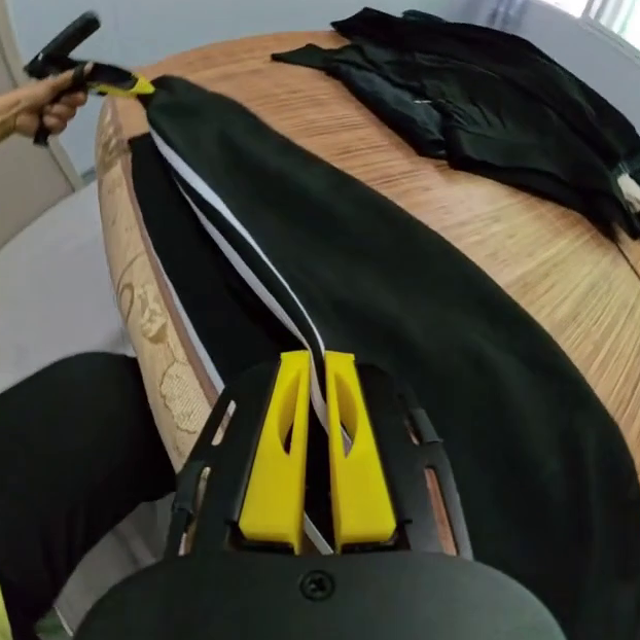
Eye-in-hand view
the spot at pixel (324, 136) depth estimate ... 17.6 in.
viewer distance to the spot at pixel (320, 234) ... 12.6 in.
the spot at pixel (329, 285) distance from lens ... 11.2 in.
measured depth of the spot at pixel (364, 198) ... 13.7 in.
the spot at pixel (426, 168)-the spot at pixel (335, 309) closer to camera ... The spot at pixel (335, 309).
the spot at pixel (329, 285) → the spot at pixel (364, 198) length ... 5.7 in.
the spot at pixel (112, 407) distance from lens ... 9.8 in.
